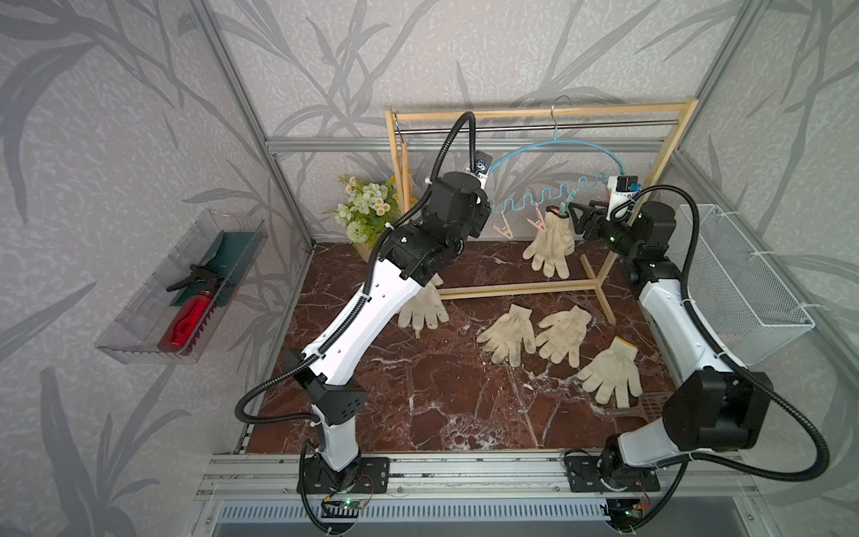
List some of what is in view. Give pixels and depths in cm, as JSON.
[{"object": "green dustpan", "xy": [230, 257], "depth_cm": 78.2}]
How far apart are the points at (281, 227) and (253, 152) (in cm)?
25.3
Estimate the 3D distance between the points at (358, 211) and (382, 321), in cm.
51.1
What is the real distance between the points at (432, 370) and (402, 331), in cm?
15.5
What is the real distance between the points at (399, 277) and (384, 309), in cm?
4.9
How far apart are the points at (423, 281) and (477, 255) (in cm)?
72.1
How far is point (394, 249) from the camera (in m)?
0.47
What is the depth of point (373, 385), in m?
0.88
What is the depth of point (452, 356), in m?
0.94
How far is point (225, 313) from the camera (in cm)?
65.4
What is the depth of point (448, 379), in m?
0.90
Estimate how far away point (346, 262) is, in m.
1.18
